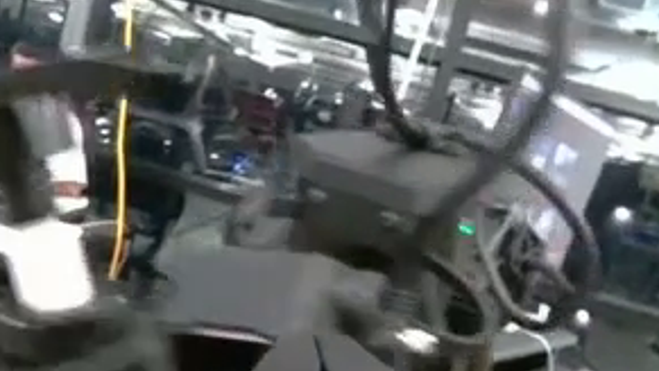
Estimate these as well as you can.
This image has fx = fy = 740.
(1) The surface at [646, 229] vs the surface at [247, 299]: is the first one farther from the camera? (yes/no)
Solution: yes
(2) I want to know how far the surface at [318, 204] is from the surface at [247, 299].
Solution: around 0.06 m
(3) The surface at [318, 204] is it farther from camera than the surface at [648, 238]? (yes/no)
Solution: no
